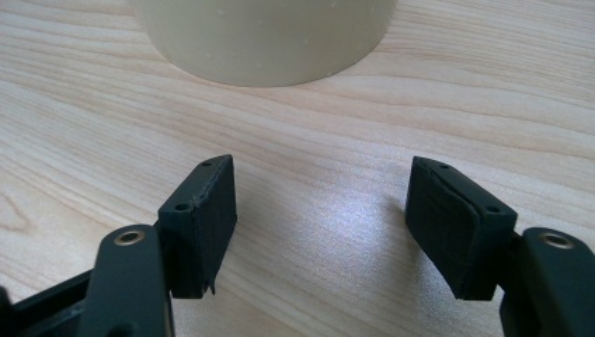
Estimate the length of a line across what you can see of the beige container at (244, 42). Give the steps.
Real size ≈ 10.4 cm
Edges: (153, 42), (378, 42)
Apparent size = 378 - 153 = 225 px
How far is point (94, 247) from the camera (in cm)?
10.1
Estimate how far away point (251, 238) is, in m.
0.103
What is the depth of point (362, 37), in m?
0.132
